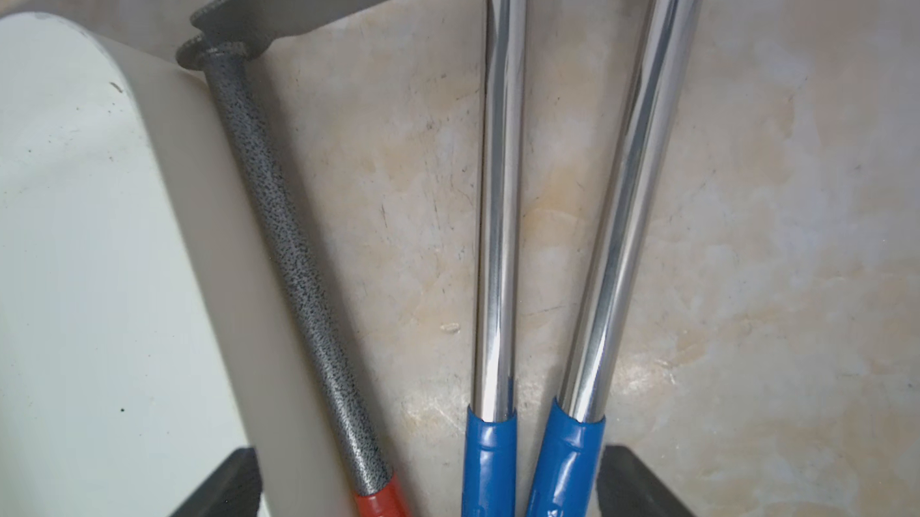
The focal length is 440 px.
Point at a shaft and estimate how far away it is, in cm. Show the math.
Position in the image: (221, 61)
Endpoints: (217, 47), (381, 489)
Apparent span = sqrt((381 - 217)^2 + (489 - 47)^2) = 471 px
True span ≈ 22.7 cm
Distance = focal length * true span / apparent span = 440 * 22.7 / 471 = 21.2 cm
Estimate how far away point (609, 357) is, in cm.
19.9
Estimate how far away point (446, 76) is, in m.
0.222
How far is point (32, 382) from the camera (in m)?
0.290
